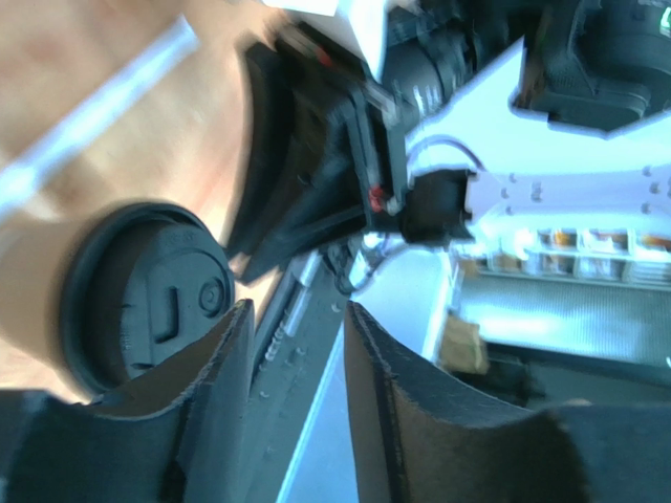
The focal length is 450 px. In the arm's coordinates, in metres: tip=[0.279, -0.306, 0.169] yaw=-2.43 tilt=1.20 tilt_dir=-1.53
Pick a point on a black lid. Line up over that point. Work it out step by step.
Black lid: at (150, 283)
Spot straight below the gripper: (172, 295)
Offset right in the image ≈ -0.012 m
Offset up in the image ≈ 0.005 m
Image right, in the arm's axes = (cos(yaw), sin(yaw)) = (cos(-2.43), sin(-2.43)) = (-0.757, -0.653)
Image up, in the arm's axes = (-sin(yaw), cos(yaw)) = (0.653, -0.757)
Move = offset right * image right + offset up * image up = -0.012 * (-0.757, -0.653) + 0.005 * (0.653, -0.757) = (0.012, 0.004) m
Goal = tip + move = (0.279, -0.306) + (0.012, 0.004) = (0.291, -0.302) m
Distance to move = sqrt(0.012^2 + 0.004^2) = 0.013 m
Lined up to begin with (within 0.02 m)? 0.013 < 0.02, so yes
